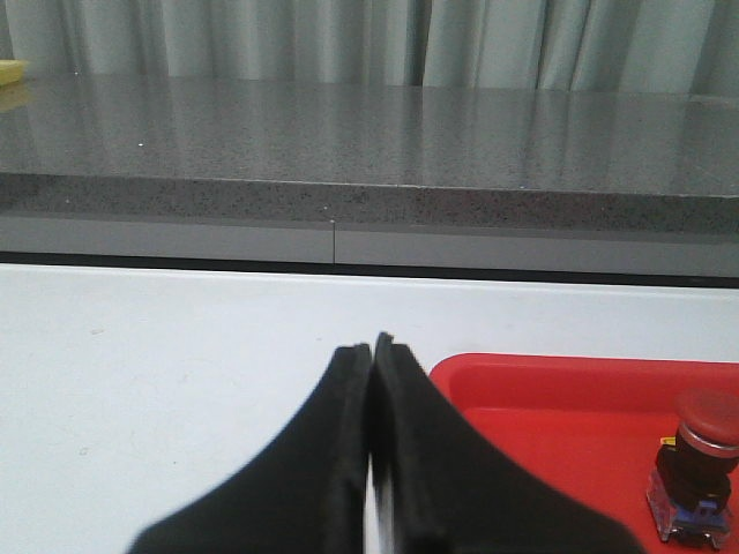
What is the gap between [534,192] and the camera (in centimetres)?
52.1

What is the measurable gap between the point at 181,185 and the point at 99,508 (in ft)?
0.983

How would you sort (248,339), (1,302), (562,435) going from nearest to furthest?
(562,435) → (248,339) → (1,302)

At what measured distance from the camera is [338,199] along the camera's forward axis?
53.2 centimetres

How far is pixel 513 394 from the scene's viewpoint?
38.6 centimetres

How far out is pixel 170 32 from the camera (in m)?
1.082

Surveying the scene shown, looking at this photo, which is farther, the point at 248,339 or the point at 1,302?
the point at 1,302

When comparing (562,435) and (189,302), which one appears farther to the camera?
(189,302)

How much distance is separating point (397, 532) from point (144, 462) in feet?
1.046

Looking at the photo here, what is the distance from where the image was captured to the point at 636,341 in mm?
472

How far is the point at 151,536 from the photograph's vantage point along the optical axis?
58mm

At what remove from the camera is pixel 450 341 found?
1.533ft

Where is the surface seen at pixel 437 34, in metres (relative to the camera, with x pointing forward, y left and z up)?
(1.057, -0.124, 0.404)

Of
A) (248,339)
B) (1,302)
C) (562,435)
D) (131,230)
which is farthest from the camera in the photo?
(131,230)

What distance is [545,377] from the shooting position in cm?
38.5

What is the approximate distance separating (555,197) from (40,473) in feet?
1.465

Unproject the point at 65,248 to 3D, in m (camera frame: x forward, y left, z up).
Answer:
(0.575, 0.308, 0.003)

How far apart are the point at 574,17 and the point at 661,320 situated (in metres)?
0.733

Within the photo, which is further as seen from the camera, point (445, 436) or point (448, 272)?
point (448, 272)

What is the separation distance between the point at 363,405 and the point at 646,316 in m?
0.483

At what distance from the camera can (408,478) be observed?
7.1 cm

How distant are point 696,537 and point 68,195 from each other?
0.551 m

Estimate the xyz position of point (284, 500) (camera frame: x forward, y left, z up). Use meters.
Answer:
(0.065, 0.010, -0.028)
